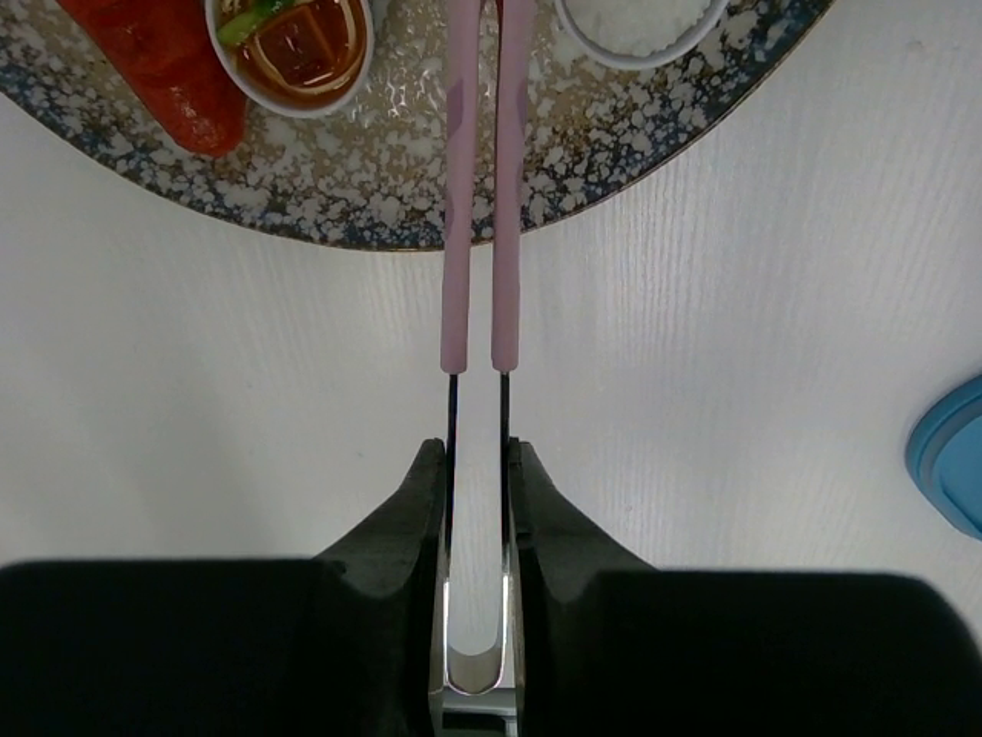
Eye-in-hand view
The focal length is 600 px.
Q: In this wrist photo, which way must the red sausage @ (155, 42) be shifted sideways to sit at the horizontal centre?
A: right
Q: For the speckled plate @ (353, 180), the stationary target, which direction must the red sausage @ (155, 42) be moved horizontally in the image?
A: right
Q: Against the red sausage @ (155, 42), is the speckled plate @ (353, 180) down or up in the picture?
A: down
